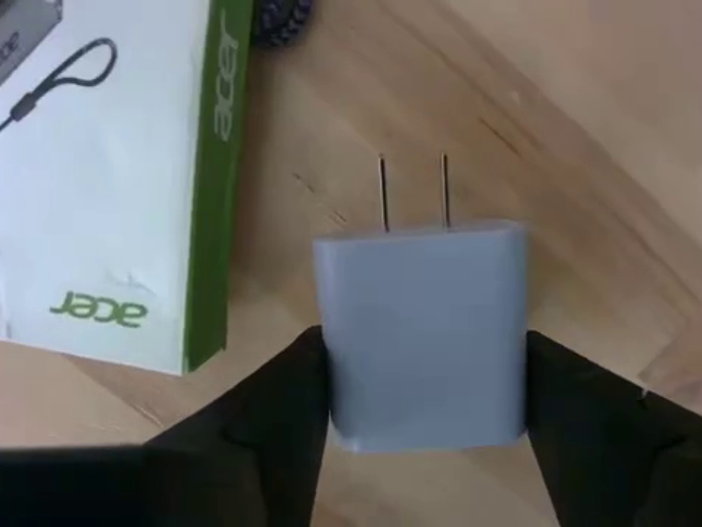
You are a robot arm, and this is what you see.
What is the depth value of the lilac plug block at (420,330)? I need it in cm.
Approximately 9.2 cm.
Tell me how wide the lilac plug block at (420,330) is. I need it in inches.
roughly 1.6 in
